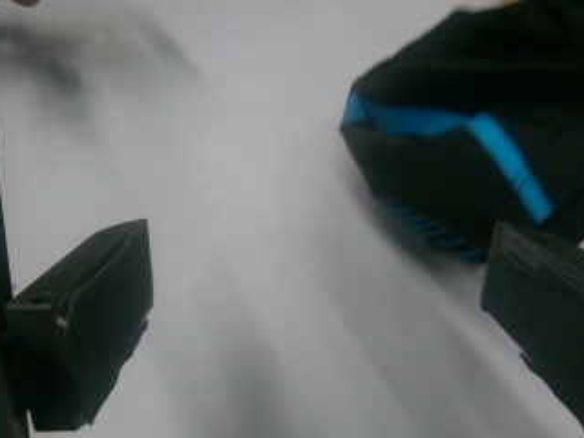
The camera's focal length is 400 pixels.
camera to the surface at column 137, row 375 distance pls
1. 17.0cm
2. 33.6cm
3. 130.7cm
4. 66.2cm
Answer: 1.
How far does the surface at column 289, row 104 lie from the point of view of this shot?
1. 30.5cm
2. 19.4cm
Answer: 1.
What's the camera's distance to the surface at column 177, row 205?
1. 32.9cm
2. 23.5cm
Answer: 2.
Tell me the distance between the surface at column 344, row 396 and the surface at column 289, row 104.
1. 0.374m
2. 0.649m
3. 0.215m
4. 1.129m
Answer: 3.
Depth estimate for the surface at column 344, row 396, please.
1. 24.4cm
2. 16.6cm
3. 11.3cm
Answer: 2.
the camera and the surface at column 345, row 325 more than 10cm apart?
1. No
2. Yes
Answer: 2.
